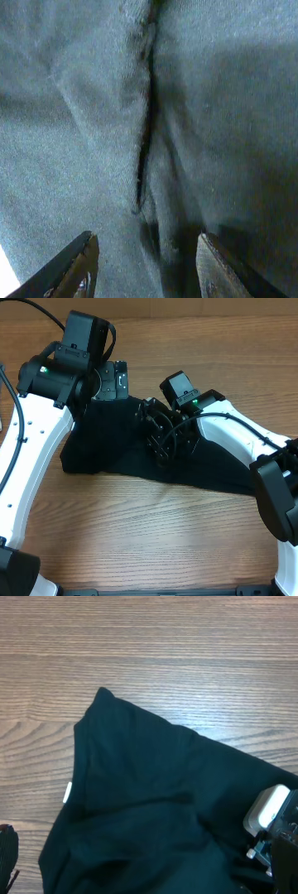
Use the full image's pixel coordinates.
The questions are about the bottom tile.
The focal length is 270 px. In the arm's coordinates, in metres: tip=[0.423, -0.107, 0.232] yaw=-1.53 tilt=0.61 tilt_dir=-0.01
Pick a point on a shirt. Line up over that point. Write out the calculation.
Shirt: pixel (146, 804)
Spot straight below the gripper: (138, 803)
Error right in the image: about 0.010 m
Error up in the image: about 0.000 m
Image right, in the arm's axes = (cos(yaw), sin(yaw)) = (cos(-1.53), sin(-1.53)) = (0.041, -0.999)
Image up, in the arm's axes = (-sin(yaw), cos(yaw)) = (0.999, 0.041)
Move = error right * image right + error up * image up = 0.010 * (0.041, -0.999) + 0.000 * (0.999, 0.041) = (0.000, -0.010) m
Goal = tip + move = (0.423, -0.107) + (0.000, -0.010) = (0.423, -0.117) m
Distance to move = sqrt(0.000^2 + (-0.010)^2) = 0.010 m
Already lined up (within 0.02 m)? 0.010 < 0.02, so yes
